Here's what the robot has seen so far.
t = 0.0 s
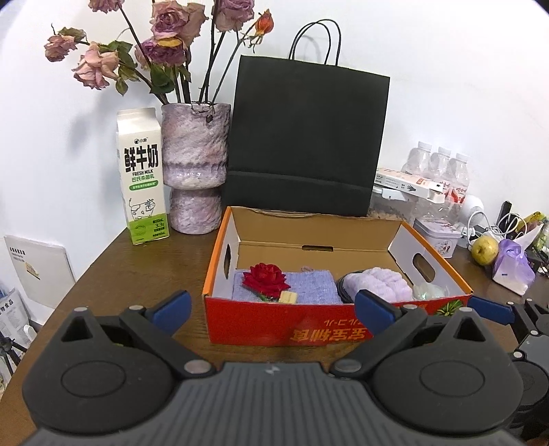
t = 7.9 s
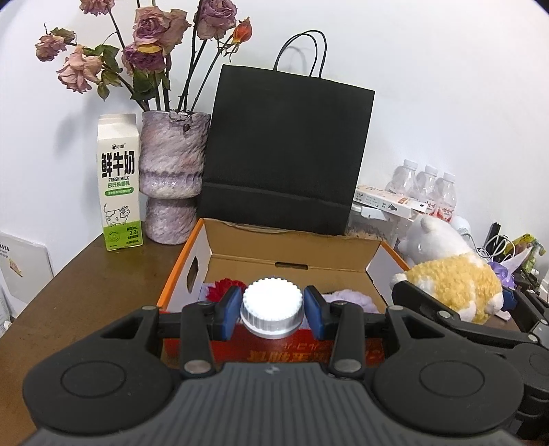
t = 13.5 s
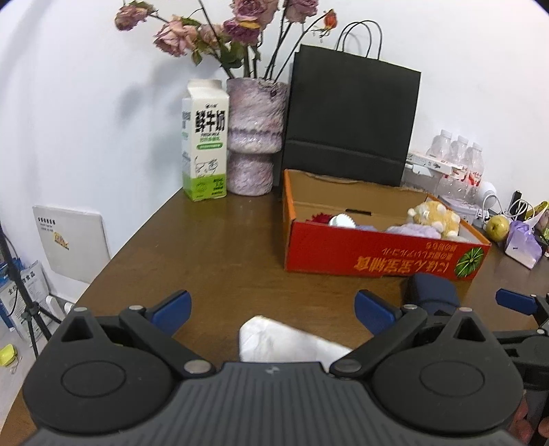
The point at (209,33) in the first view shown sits 15.6 inches from the camera.
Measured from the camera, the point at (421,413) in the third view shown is 1.5 inches away.
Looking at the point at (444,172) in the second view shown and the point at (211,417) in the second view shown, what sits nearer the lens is the point at (211,417) in the second view shown.
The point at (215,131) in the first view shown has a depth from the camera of 15.5 inches.
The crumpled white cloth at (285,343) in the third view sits 8.0 inches from the camera.
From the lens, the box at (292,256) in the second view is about 17.5 inches away.
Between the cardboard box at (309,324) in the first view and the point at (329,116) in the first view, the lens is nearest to the cardboard box at (309,324) in the first view.
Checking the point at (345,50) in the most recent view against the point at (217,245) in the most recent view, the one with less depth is the point at (217,245) in the most recent view.
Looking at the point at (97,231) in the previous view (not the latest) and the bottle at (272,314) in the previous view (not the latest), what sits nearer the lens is the bottle at (272,314) in the previous view (not the latest).
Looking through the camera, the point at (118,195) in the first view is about 21.5 inches away.
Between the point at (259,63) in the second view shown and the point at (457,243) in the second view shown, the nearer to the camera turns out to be the point at (457,243) in the second view shown.
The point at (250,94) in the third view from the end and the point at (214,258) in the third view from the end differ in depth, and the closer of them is the point at (214,258) in the third view from the end.
